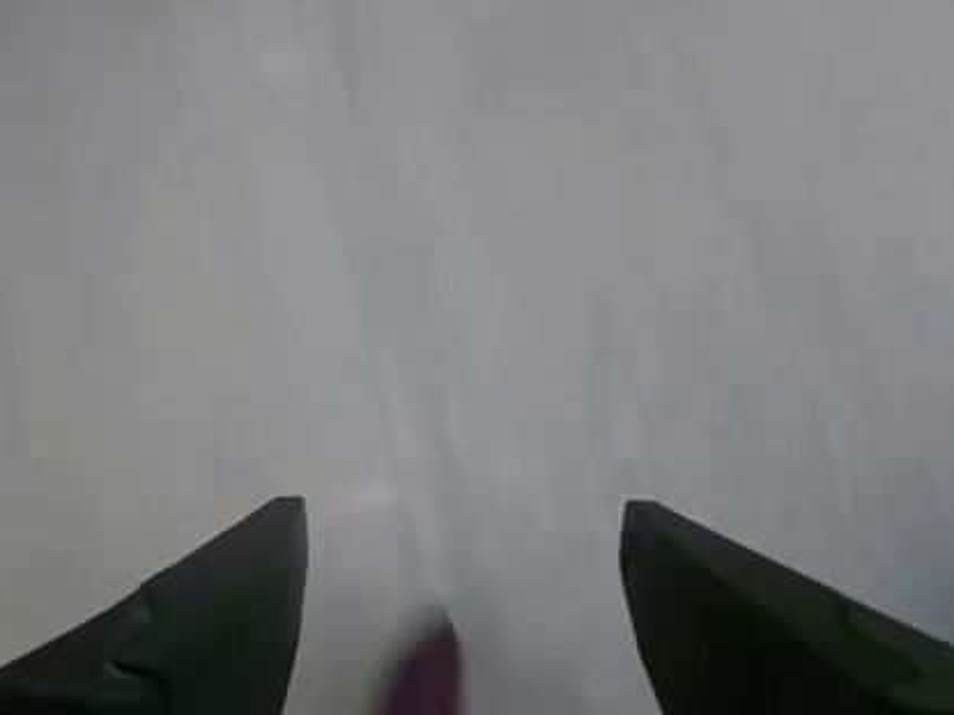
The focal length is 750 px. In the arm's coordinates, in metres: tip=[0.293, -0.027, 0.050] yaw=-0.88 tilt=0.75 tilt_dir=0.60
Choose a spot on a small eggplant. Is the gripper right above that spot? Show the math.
Small eggplant: pixel (417, 706)
Spot straight below the gripper: (428, 577)
Gap right in the image ≈ -0.003 m
Gap up in the image ≈ -0.026 m
Image right, in the arm's axes = (cos(yaw), sin(yaw)) = (cos(-0.88), sin(-0.88)) = (0.637, -0.771)
Image up, in the arm's axes = (-sin(yaw), cos(yaw)) = (0.771, 0.637)
Move = gap right * image right + gap up * image up = -0.003 * (0.637, -0.771) + (-0.026) * (0.771, 0.637) = (-0.022, -0.014) m
New position = tip + move = (0.293, -0.027) + (-0.022, -0.014) = (0.271, -0.041) m
Length of the move = sqrt((-0.022)^2 + (-0.014)^2) = 0.026 m
Lined up (within 0.02 m)? 0.026 >= 0.02, so no
